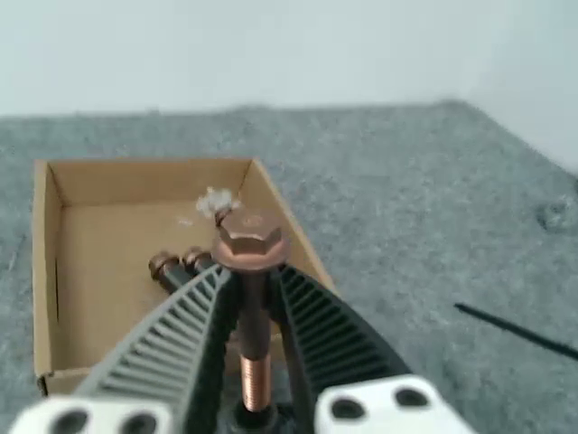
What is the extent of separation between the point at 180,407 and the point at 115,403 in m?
0.01

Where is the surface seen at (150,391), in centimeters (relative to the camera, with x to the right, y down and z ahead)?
(-2.6, 3.3, 7.8)

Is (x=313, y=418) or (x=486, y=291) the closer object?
(x=313, y=418)

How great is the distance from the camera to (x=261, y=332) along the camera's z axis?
13.4 cm

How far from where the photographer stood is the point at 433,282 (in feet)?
1.18

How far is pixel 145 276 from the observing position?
31.2 cm

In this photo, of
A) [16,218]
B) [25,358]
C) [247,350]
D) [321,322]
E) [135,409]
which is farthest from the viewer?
[16,218]

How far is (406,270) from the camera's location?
36.5cm

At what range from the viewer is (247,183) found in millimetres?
385

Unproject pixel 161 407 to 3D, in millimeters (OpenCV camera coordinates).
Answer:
(-22, 33, 72)

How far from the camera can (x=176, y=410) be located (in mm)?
75

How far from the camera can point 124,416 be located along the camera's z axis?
2.73 inches

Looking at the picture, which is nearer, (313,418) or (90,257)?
(313,418)

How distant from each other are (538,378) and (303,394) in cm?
28.4

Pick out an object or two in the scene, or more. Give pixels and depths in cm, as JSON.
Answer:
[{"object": "copper-coloured hex-head bolt", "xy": [250, 240], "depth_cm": 11.4}]

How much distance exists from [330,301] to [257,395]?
77mm

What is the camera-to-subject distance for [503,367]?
294 mm

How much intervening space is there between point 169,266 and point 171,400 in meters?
0.22
